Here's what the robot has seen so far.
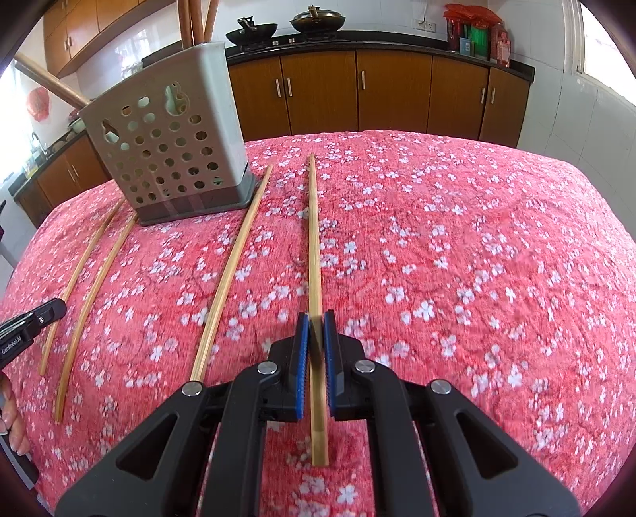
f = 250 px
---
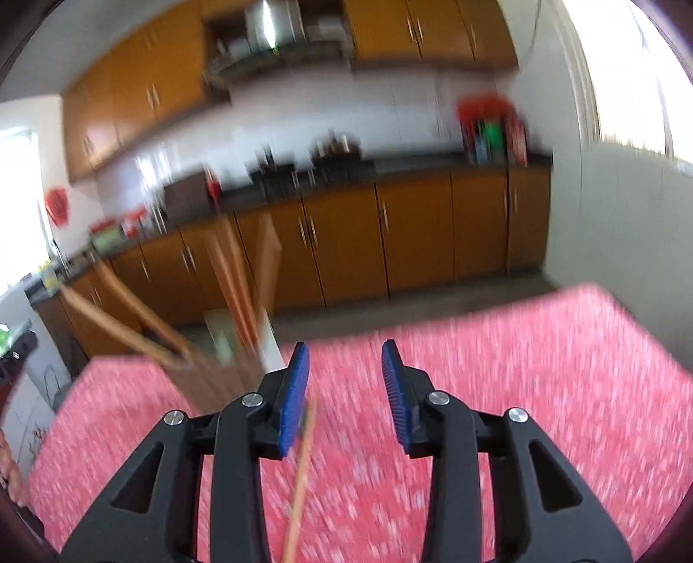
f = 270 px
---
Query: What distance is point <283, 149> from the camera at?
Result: From the lens, point <283, 149> is about 65.5 inches away.
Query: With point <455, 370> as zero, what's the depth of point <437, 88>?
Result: The depth of point <437, 88> exceeds that of point <455, 370> by 44.8 inches.
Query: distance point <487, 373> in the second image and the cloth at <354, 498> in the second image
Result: distance from point <487, 373> in the second image to the cloth at <354, 498> in the second image is roughly 9.3 inches
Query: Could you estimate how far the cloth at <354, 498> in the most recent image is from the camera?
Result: The cloth at <354, 498> in the most recent image sits 8.0 inches from the camera.
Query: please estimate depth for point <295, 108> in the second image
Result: Looking through the camera, point <295, 108> in the second image is about 60.5 inches away.
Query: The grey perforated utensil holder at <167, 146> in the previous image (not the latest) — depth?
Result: The depth of the grey perforated utensil holder at <167, 146> in the previous image (not the latest) is 5.9 inches.
